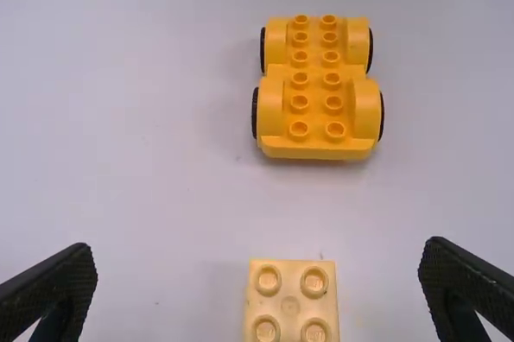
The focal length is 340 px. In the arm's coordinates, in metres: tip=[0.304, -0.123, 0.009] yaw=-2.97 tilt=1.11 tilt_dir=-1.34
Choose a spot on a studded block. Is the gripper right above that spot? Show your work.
Studded block: at (291, 306)
Where the gripper would land: (267, 284)
Gap right in the image ~ 0.008 m
Gap up in the image ~ -0.006 m
Image right, in the arm's axes = (cos(yaw), sin(yaw)) = (cos(-2.97), sin(-2.97)) = (-0.985, -0.171)
Image up, in the arm's axes = (-sin(yaw), cos(yaw)) = (0.171, -0.985)
Move = gap right * image right + gap up * image up = 0.008 * (-0.985, -0.171) + (-0.006) * (0.171, -0.985) = (-0.009, 0.005) m
New position = tip + move = (0.304, -0.123) + (-0.009, 0.005) = (0.295, -0.118) m
Length of the move = sqrt((-0.009)**2 + 0.005**2) = 0.010 m
Lined up (within 0.02 m)? 0.010 < 0.02, so yes
